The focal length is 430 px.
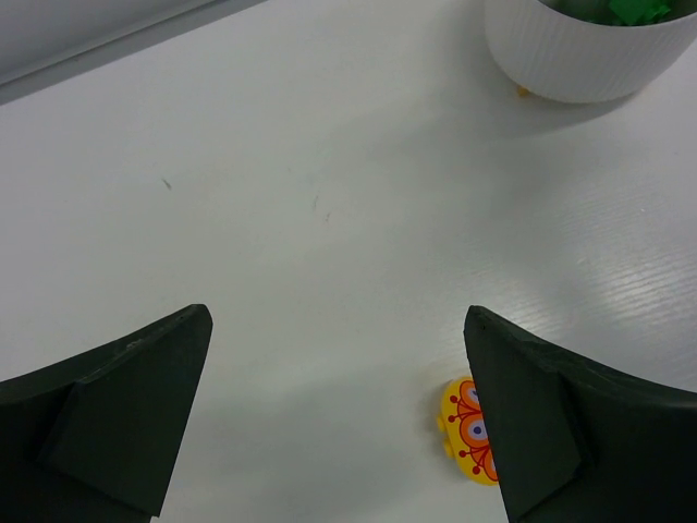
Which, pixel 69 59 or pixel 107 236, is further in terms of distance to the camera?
pixel 69 59

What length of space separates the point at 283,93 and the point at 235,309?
7.63 inches

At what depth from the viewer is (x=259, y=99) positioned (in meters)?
0.376

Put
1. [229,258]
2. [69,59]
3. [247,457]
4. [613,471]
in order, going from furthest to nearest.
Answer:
[69,59]
[229,258]
[247,457]
[613,471]

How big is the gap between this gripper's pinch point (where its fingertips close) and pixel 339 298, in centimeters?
17.2

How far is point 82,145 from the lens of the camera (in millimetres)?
394

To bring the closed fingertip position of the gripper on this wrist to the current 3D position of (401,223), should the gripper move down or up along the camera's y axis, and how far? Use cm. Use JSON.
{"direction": "up", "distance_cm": 5.0}

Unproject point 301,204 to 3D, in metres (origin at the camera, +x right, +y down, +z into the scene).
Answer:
(-0.041, -0.051, 0.345)

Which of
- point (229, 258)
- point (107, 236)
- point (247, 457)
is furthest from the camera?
point (107, 236)

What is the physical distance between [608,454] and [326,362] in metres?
0.255

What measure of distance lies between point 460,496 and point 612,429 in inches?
9.79

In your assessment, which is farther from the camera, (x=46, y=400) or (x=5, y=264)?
(x=5, y=264)

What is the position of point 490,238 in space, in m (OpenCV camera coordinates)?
(0.103, -0.022, 0.315)

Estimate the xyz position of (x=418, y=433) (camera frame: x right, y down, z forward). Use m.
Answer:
(0.046, 0.114, 0.291)

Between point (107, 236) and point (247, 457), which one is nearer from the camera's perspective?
point (247, 457)

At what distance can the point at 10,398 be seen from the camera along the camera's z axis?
2.75 inches

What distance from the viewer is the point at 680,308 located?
0.284 meters

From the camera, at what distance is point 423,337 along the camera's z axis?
306 millimetres

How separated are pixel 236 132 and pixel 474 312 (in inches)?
11.83

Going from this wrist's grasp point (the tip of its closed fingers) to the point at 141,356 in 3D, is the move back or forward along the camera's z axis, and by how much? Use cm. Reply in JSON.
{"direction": "back", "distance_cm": 4.6}

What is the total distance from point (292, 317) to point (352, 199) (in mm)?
104

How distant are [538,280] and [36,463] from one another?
29.9 cm

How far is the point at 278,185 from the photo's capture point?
35.2 centimetres

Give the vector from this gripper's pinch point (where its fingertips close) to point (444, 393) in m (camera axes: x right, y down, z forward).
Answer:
(0.065, 0.063, 0.118)

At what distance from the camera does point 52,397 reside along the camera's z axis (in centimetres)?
7.3

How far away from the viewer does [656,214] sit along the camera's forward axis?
301mm

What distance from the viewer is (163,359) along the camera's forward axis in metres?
0.115
